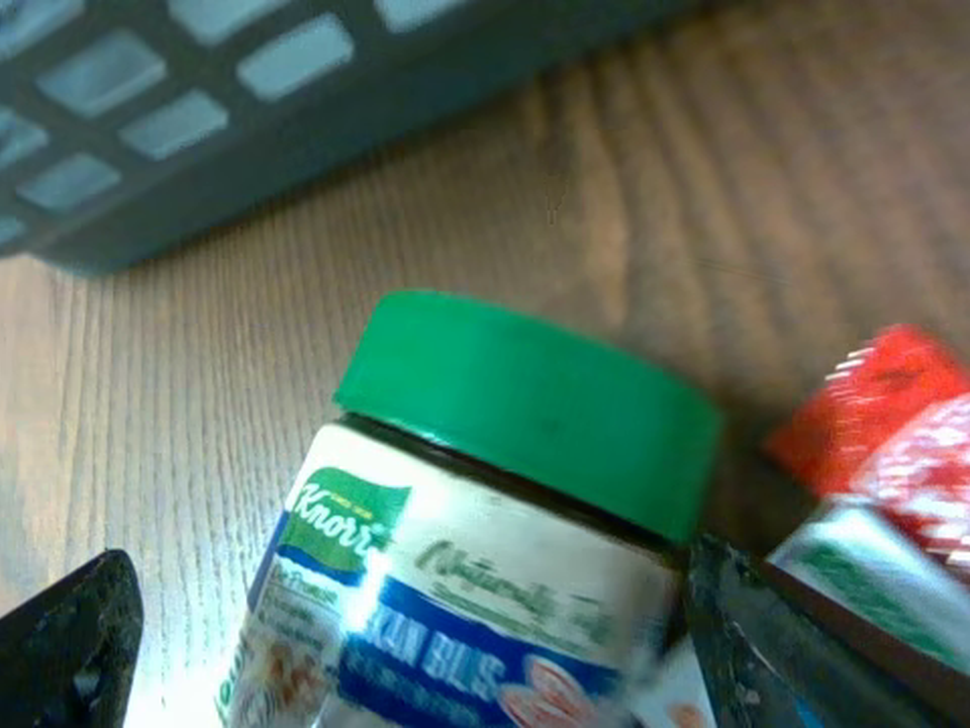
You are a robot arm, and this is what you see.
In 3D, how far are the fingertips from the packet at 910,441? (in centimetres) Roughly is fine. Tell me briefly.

The distance separating the packet at 910,441 from the fingertips is 10 cm.

